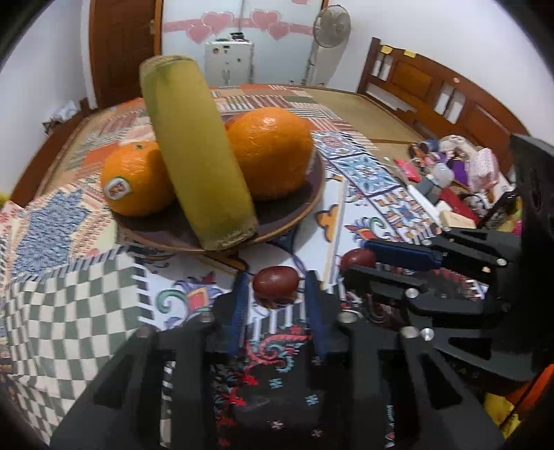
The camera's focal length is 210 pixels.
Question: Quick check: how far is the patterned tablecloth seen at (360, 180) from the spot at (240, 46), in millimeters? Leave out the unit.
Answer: 1587

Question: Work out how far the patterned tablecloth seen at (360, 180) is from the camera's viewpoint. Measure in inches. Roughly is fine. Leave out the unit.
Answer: 9

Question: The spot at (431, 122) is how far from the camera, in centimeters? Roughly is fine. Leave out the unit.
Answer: 90

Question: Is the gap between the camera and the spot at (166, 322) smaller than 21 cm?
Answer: Yes.

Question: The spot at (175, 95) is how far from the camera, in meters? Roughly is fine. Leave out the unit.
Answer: 0.08

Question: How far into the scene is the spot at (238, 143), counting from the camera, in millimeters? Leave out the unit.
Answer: 116

